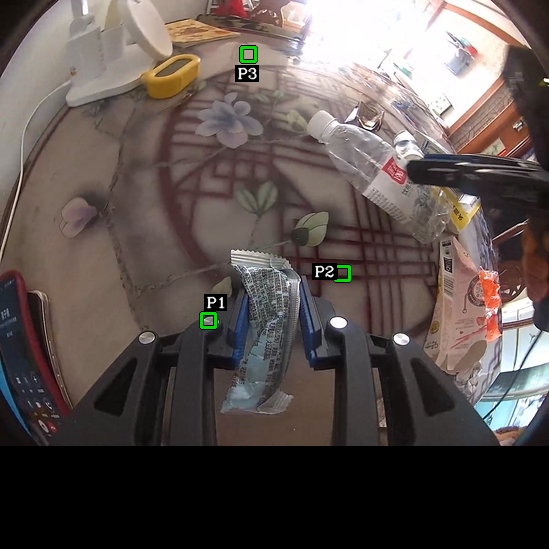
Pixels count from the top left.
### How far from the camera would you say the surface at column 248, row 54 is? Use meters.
0.279 meters or so.

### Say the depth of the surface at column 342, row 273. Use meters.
0.164 meters or so.

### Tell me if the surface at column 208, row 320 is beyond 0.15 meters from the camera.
Nope.

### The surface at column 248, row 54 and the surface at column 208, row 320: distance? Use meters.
My estimate is 0.409 meters.

